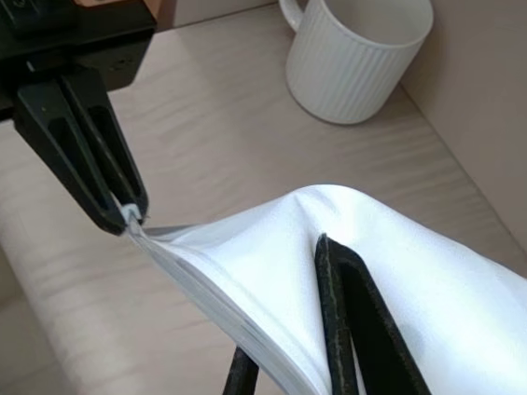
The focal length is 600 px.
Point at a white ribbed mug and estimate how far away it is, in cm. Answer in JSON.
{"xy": [354, 40], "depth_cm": 43.0}
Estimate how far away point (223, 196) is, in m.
0.461
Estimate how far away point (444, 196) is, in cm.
50.3
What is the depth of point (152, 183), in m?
0.455
